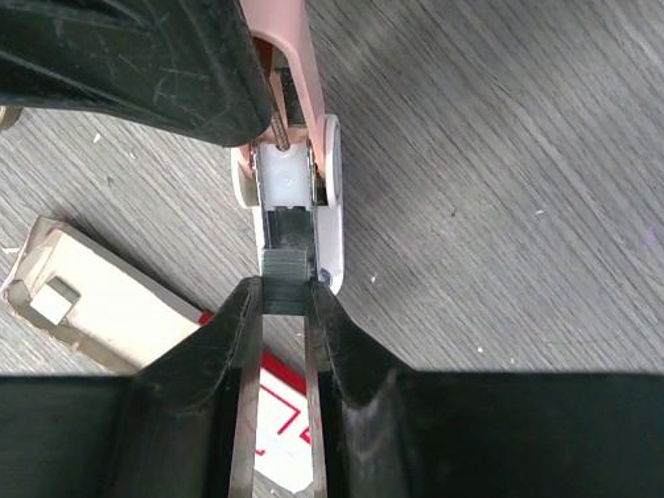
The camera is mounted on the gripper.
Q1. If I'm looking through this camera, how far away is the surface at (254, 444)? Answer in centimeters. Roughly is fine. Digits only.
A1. 11

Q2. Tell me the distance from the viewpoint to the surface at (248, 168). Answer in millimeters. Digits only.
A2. 127

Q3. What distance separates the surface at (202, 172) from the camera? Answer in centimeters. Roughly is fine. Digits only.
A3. 17

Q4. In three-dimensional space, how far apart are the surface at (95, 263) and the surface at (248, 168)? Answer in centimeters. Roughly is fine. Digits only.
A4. 9

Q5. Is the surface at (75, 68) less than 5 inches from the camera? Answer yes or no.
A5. yes

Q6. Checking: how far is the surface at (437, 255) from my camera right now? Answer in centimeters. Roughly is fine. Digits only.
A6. 17

